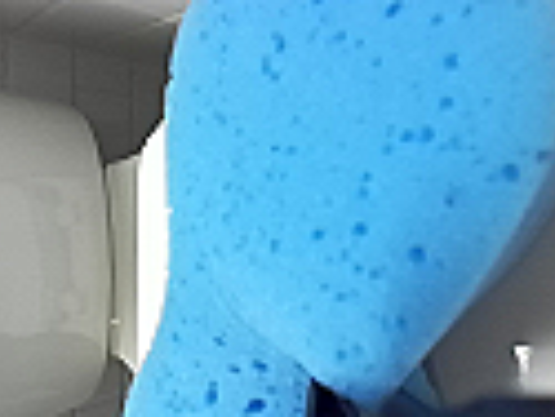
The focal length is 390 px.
depth to the spot at (68, 175):
381 millimeters
the spot at (59, 161) distance from viewpoint:
378 millimeters
measured distance the spot at (33, 188) to the spot at (59, 161):
36 millimeters
viewer distance to the spot at (68, 166):
382 millimeters
